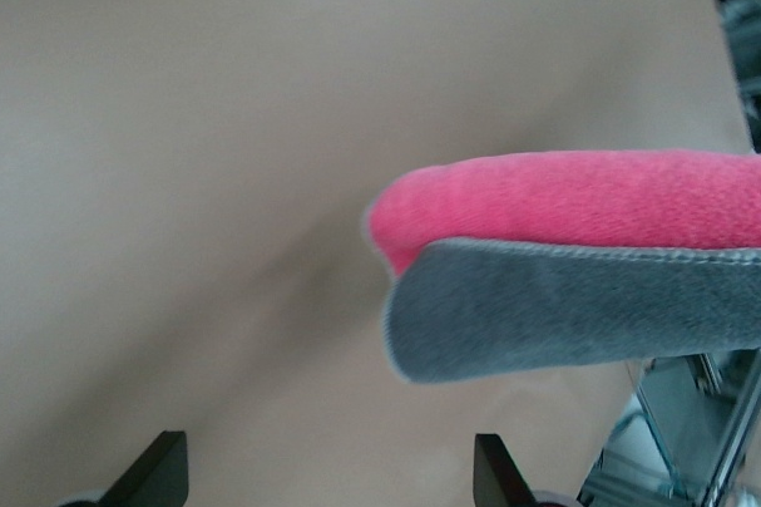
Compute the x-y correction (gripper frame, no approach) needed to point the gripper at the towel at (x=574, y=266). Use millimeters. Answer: 134 millimeters right; 47 millimeters up
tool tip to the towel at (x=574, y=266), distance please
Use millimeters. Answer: 189 millimeters
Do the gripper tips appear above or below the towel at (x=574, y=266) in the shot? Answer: below
